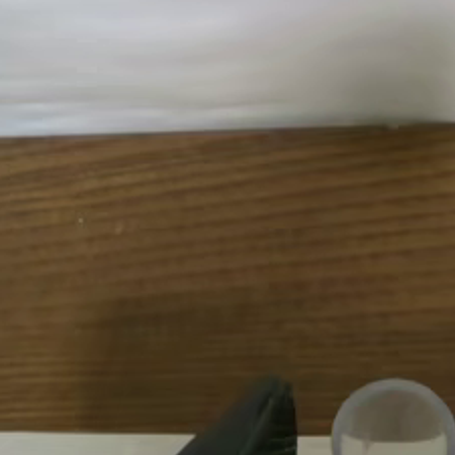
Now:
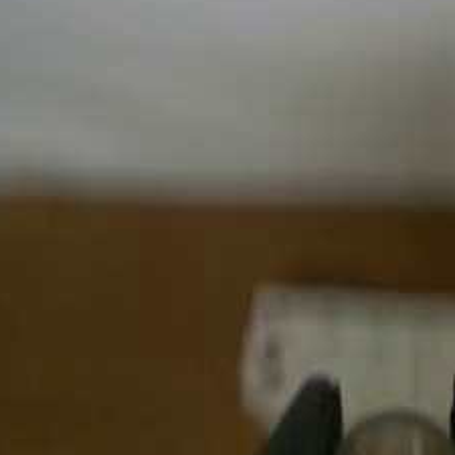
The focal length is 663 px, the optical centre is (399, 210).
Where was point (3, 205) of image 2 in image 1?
out of view
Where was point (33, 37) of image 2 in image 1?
out of view
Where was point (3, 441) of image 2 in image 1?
out of view
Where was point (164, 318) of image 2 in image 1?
out of view
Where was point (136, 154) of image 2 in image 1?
out of view
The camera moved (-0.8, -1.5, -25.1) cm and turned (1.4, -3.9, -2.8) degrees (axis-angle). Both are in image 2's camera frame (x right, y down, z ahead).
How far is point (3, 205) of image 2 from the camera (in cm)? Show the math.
Same point in image 1: out of view, so can't triangulate
Depth ≈ 55.6 cm
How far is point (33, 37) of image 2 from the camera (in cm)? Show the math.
Same point in image 1: out of view, so can't triangulate
Depth ≈ 41.3 cm
